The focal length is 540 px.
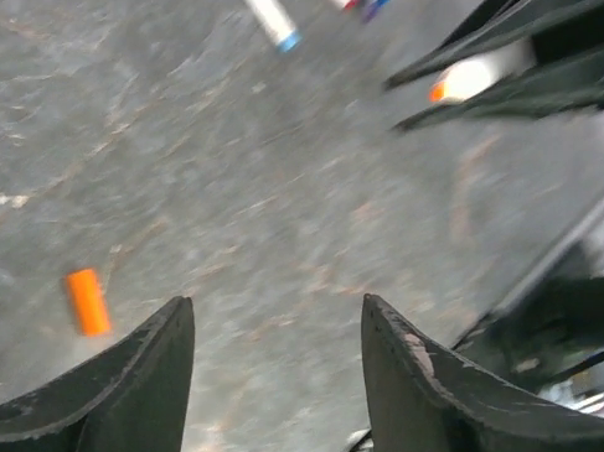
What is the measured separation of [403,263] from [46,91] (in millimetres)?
255

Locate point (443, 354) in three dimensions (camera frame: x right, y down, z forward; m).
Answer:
(0.026, 0.024, 0.100)

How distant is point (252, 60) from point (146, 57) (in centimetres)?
7.2

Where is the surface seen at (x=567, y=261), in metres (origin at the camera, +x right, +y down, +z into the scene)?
(0.256, 0.035, 0.525)

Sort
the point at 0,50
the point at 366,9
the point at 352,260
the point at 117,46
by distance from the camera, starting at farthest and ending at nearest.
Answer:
the point at 366,9 > the point at 352,260 > the point at 117,46 > the point at 0,50

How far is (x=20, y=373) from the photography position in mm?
227

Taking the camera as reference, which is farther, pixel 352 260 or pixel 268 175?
pixel 352 260

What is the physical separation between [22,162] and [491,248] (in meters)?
0.364

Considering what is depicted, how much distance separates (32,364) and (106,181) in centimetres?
9.4

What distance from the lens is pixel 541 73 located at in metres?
0.201

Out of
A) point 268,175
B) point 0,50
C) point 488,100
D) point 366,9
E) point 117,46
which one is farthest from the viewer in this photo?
point 366,9

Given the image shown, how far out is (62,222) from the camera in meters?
0.252

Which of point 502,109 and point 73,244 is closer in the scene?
point 502,109

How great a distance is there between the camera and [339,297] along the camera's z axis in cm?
34.5

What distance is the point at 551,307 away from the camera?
18.44 inches

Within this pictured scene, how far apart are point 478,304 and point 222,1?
0.967 ft

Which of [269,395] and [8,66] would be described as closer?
[8,66]

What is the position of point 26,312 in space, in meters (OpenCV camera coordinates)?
(-0.123, 0.039, 0.234)

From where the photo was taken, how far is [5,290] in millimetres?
231

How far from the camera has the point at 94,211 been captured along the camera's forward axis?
262mm

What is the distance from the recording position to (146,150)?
0.286 metres

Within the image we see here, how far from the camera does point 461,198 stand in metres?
0.448

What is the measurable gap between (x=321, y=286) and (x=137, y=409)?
25.8 centimetres
